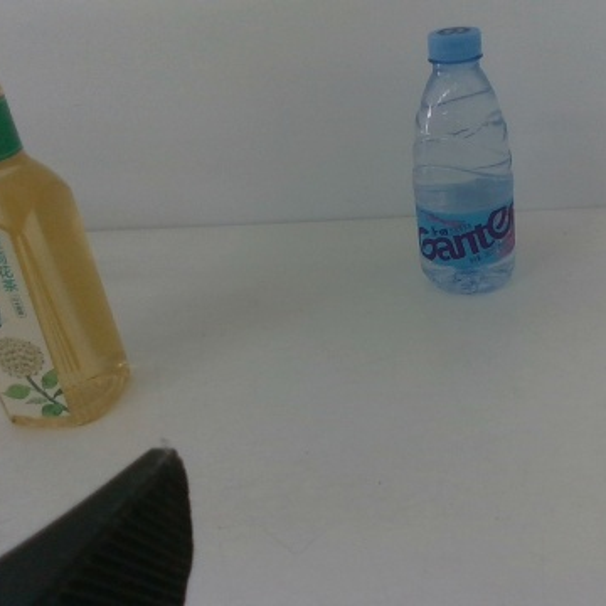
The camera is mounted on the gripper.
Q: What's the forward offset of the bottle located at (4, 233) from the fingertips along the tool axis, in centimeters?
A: 24.8
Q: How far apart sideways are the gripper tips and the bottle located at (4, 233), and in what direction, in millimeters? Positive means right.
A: -185
